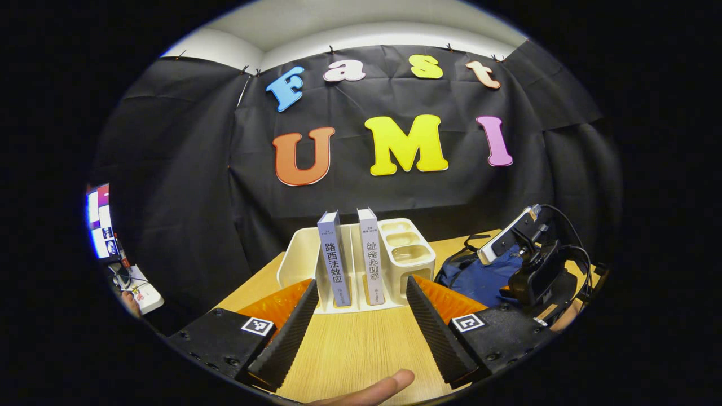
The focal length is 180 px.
how far away is the schoolbag at column 474, row 276 from the cream bookshelf rack at column 406, row 254
Answer in m. Answer in a sentence.
Answer: The distance is about 0.205 m.
How far is it from pixel column 387, row 132 over to pixel column 315, row 133 (m)? Answer in a sentence.
Answer: I'd say 0.316 m.
What depth does the camera see the cream bookshelf rack at column 406, row 254 at (m)? Tell me briefly.
Answer: Approximately 0.412 m.
What is the Euclidean distance between pixel column 357, row 115 and pixel column 400, row 166 (m)? Tell me briefly.
Answer: Estimated: 0.322 m.
Would you say the schoolbag at column 474, row 276 or pixel column 387, row 132 is farther from the camera? Answer in a sentence.
Answer: I think pixel column 387, row 132.
What's the depth of pixel column 315, row 133 in this frame (m)? Tell me briefly.
Answer: 0.730 m from the camera.
Tell me the distance from the viewpoint to pixel column 400, row 166. Answer in m. Tell me briefly.
Answer: About 0.715 m from the camera.
